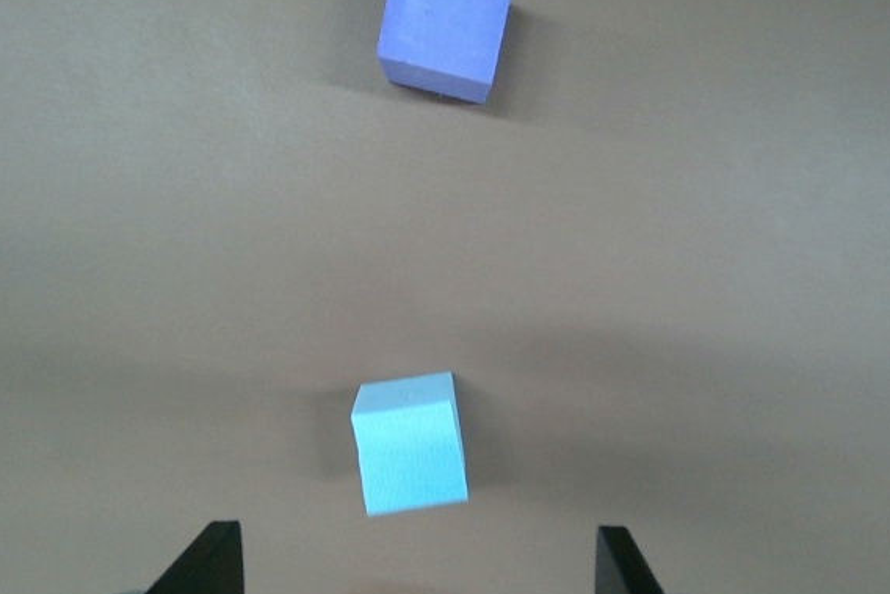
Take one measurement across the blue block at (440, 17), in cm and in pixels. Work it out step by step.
Real span ~ 5.9 cm
Opposite edges: (385, 5), (501, 31)
Span in the image = sqrt((501 - 385)**2 + (31 - 5)**2) = 119 px
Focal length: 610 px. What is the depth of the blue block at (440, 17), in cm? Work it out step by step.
Distance from the camera = focal length * real span / span in the image = 610 * 5.9 / 119 = 30.2 cm
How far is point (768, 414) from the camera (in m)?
0.410
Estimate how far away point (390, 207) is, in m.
0.374
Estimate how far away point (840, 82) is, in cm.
37.3
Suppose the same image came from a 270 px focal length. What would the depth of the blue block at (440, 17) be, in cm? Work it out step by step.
Distance from the camera = focal length * real span / span in the image = 270 * 5.9 / 119 = 13.4 cm
